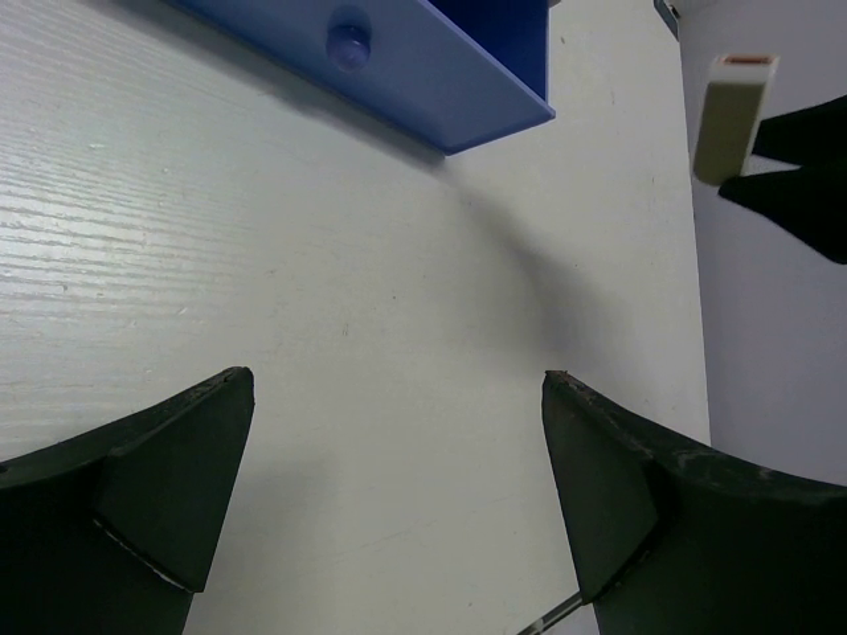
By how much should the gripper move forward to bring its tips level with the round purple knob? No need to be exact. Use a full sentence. Measured along the approach axis, the fingertips are short of the round purple knob by 15 cm.
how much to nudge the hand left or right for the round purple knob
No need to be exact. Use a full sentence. Compared with the fingertips, the round purple knob sits off to the side by 2 cm left.
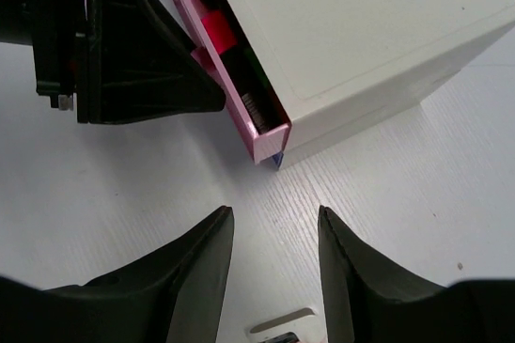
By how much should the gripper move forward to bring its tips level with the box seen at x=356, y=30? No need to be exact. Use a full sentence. Measured along the approach axis, the fingertips are short of the box by 12 cm.
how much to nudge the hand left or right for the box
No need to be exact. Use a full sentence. Compared with the fingertips, the box sits off to the side by 4 cm right.
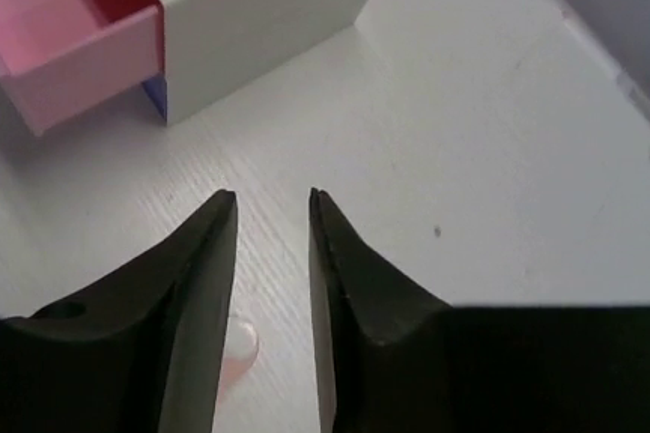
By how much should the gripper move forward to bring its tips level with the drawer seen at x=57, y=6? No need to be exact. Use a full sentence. Measured along the approach axis, the fingertips are short of the drawer by 18 cm.
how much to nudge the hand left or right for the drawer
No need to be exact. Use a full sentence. Compared with the fingertips, the drawer sits off to the side by 13 cm left.
